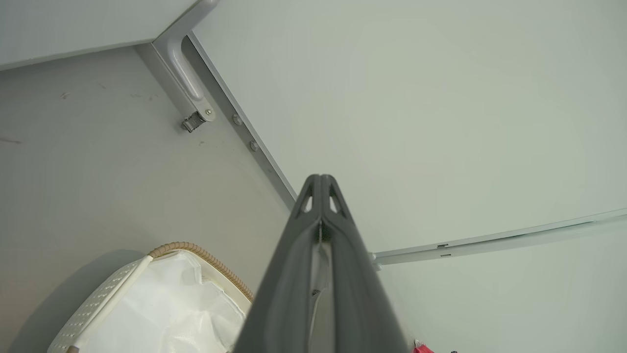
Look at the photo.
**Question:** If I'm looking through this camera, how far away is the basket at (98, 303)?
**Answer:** Roughly 25.9 centimetres

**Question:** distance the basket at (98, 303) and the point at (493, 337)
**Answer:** Roughly 149.7 centimetres

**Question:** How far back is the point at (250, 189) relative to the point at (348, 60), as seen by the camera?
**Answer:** Roughly 18.4 centimetres

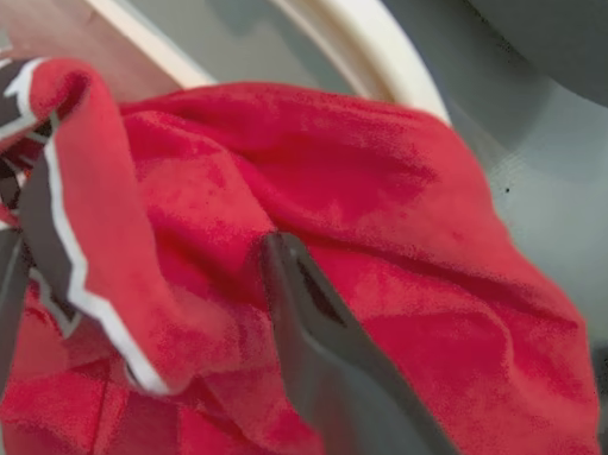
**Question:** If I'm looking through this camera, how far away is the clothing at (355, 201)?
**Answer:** Roughly 11.2 centimetres

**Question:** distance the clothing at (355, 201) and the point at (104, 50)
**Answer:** Roughly 6.0 centimetres

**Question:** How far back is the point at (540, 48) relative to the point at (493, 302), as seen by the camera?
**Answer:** Roughly 22.7 centimetres

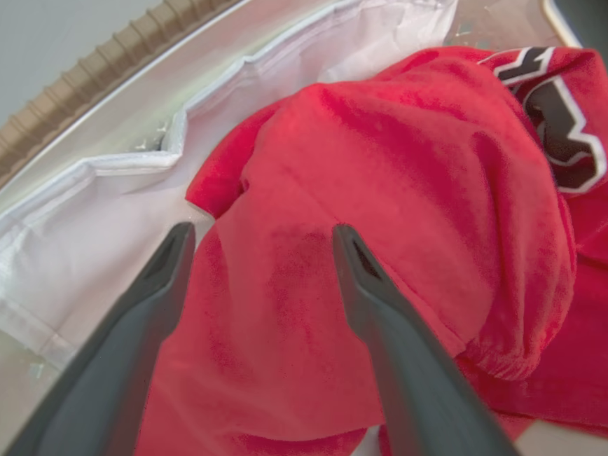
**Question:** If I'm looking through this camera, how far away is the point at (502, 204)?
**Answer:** Roughly 12.9 centimetres

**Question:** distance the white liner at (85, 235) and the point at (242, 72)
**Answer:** Roughly 9.6 centimetres

